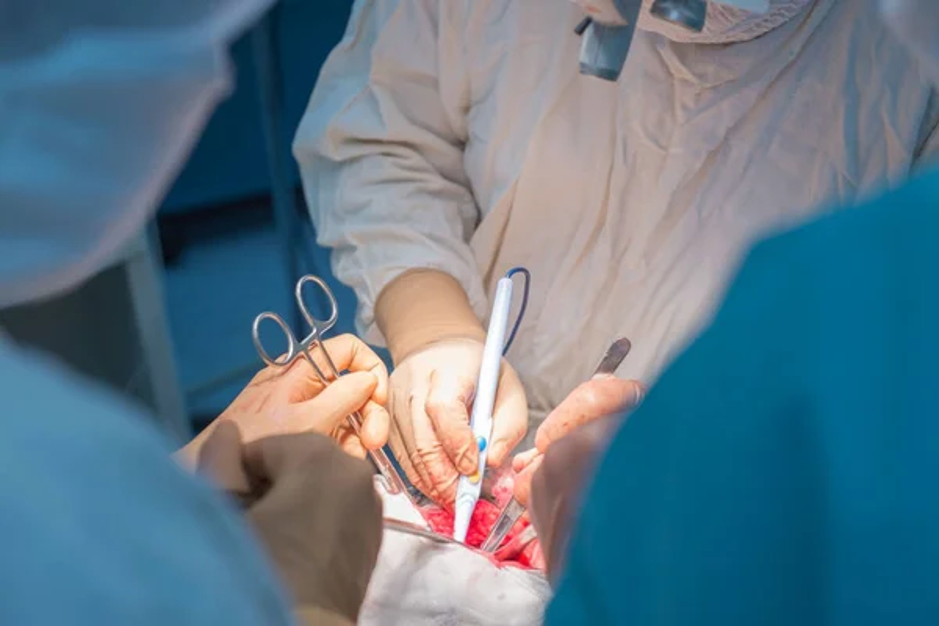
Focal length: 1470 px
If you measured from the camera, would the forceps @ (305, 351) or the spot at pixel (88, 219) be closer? the spot at pixel (88, 219)
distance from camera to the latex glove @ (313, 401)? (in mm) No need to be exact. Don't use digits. eight hundred sixty-one millimetres
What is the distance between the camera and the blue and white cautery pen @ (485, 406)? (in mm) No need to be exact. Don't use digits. nine hundred thirty-three millimetres
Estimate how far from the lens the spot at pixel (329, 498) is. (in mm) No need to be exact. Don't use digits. seven hundred two millimetres
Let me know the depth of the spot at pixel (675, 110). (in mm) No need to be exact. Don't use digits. nine hundred thirty-seven millimetres
